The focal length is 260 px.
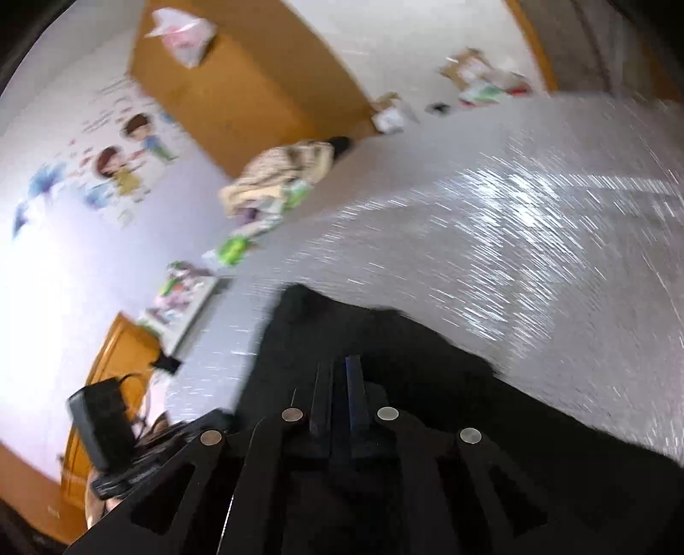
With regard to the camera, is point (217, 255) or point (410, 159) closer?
point (410, 159)

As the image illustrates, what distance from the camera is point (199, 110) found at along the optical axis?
1019mm

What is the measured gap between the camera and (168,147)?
46.87 inches

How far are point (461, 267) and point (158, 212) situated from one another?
1617 mm

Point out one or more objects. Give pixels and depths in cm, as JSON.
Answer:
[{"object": "wooden wardrobe", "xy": [240, 86], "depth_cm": 82.0}]

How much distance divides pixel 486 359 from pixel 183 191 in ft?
5.607

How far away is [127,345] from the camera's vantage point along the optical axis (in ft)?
3.297

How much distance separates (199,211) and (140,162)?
535mm

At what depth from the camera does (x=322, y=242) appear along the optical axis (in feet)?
1.250

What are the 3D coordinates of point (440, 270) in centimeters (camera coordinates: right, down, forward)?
(8.7, -2.1, 22.1)

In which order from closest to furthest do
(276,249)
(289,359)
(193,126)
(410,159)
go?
1. (289,359)
2. (410,159)
3. (276,249)
4. (193,126)

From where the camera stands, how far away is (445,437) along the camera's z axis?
2.65 inches

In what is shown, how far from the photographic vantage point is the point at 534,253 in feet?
0.553

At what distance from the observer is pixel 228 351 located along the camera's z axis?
0.363m

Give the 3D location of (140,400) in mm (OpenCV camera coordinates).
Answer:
(-1053, 561, 1009)

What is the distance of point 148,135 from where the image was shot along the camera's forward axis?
1.080 metres

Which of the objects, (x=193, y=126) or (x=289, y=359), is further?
(x=193, y=126)

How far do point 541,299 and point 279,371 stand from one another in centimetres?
22.4
